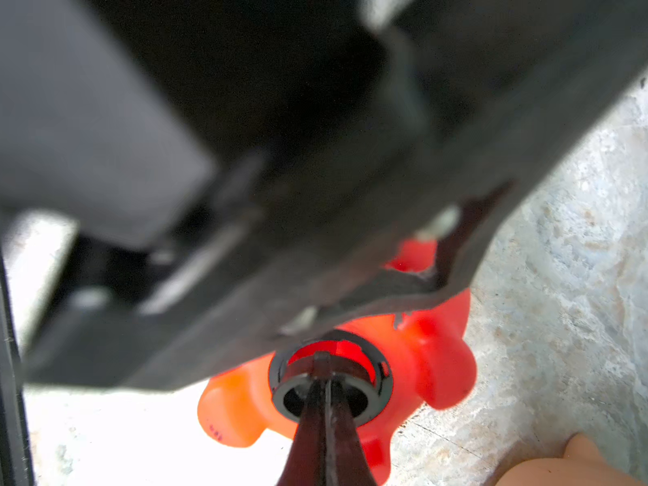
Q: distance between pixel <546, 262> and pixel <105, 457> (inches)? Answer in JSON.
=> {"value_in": 13.7}
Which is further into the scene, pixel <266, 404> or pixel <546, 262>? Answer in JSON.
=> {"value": "pixel <546, 262>"}
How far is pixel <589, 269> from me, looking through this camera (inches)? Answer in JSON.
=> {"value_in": 8.0}
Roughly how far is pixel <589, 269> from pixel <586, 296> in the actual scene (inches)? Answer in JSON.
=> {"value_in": 0.8}
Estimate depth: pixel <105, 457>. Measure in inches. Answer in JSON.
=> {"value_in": 7.8}
